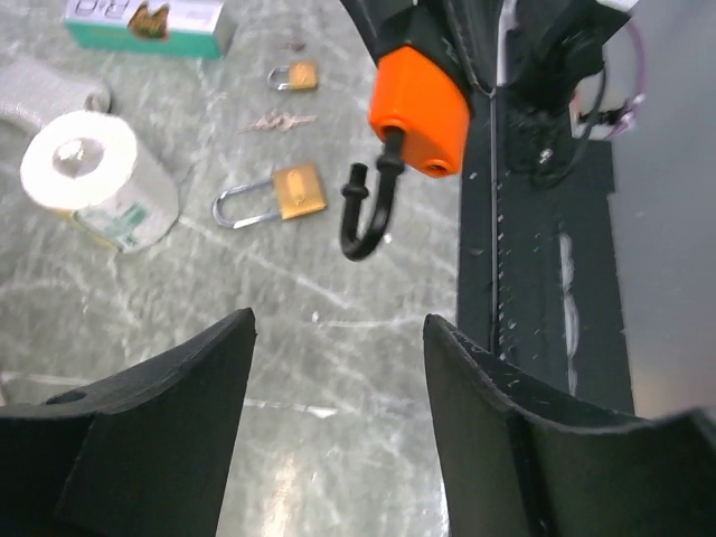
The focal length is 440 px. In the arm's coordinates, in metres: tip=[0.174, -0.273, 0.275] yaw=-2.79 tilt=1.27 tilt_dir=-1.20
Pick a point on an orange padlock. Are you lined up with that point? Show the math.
Orange padlock: pixel (418, 100)
Going straight down, the gripper lands at: (362, 400)
Offset right in the picture ≈ 0.027 m
Offset up in the picture ≈ 0.065 m
Picture right, in the arm's axes = (cos(yaw), sin(yaw)) = (cos(-2.79), sin(-2.79)) = (-0.939, -0.344)
Picture up, in the arm's axes = (-sin(yaw), cos(yaw)) = (0.344, -0.939)
Move = offset right · picture right + offset up · picture up = 0.027 · (-0.939, -0.344) + 0.065 · (0.344, -0.939) = (-0.003, -0.070) m
Target = tip + move = (0.174, -0.273) + (-0.003, -0.070) = (0.171, -0.343) m
Distance to move = √((-0.003)² + (-0.070)²) = 0.070 m
Lined up (within 0.02 m)? 0.070 ≥ 0.02, so no
